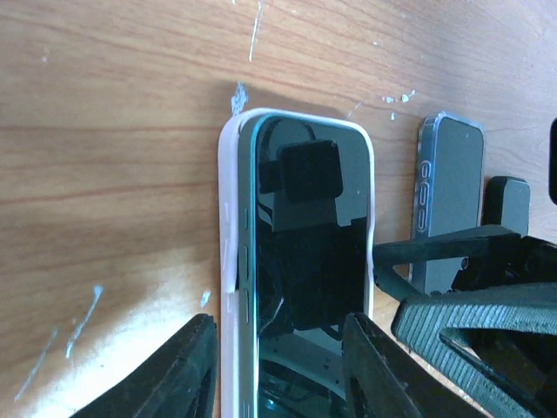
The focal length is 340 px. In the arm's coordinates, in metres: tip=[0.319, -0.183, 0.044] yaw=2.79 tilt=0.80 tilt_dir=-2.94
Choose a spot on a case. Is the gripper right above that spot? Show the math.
Case: at (227, 253)
Going straight down, the gripper lands at: (222, 307)
Error right in the image ≈ 0.002 m
Error up in the image ≈ 0.019 m
Image right, in the arm's axes = (cos(yaw), sin(yaw)) = (cos(2.79), sin(2.79)) = (-0.939, 0.344)
Image up, in the arm's axes = (-sin(yaw), cos(yaw)) = (-0.344, -0.939)
Move = error right × image right + error up × image up = 0.002 × (-0.939, 0.344) + 0.019 × (-0.344, -0.939) = (-0.008, -0.017) m
New position = tip + move = (0.319, -0.183) + (-0.008, -0.017) = (0.311, -0.200) m
Distance to move = √((-0.008)² + (-0.017)²) = 0.019 m
Lined up (within 0.02 m)? 0.019 < 0.02, so yes
